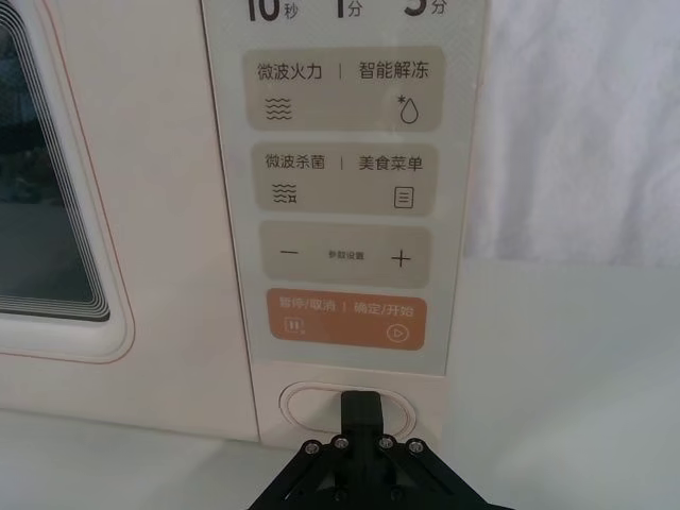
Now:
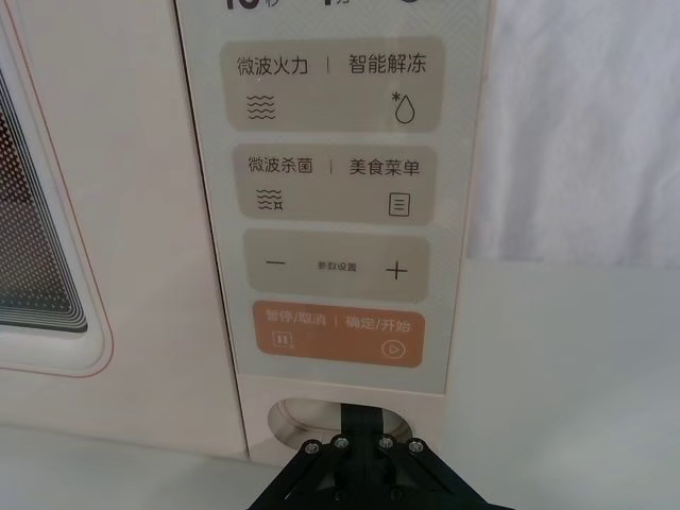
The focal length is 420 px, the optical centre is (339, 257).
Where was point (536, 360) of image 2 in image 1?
[529, 351]
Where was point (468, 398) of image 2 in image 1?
[464, 387]
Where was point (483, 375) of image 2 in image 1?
[480, 365]
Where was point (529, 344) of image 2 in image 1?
[523, 337]
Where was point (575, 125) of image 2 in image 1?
[567, 129]
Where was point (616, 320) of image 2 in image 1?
[607, 314]
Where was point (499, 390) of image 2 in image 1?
[495, 379]
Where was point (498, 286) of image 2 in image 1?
[494, 282]
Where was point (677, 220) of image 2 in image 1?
[667, 220]
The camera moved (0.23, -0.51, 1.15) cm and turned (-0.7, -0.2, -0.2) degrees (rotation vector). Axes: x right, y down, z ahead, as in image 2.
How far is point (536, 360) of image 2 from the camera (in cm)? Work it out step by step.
Match in image 1: (529, 351)
Lens distortion: small
Corrected for the turn = (529, 351) rotated by (0.7, 0.2, 0.2) degrees = (530, 346)
Parallax in y = 346 - 360 = -14 px
Pixels from centre = 346 - 257 = 89 px
Depth = (focal length * move down - pixels from centre * move ahead) / parallax = (420 * (-0.51) - 89 * 1.15) / (-14) = (-214.2 - 102.35) / (-14) = -316.55 / (-14) = 22.6 cm
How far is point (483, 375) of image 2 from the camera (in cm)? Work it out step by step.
Match in image 1: (480, 365)
Lens distortion: small
Corrected for the turn = (480, 365) rotated by (0.7, 0.2, 0.2) degrees = (481, 360)
Parallax in y = 360 - 375 = -15 px
Pixels from centre = 360 - 257 = 103 px
Depth = (focal length * move down - pixels from centre * move ahead) / parallax = (420 * (-0.51) - 103 * 1.15) / (-15) = (-214.2 - 118.45) / (-15) = -332.65 / (-15) = 22.2 cm
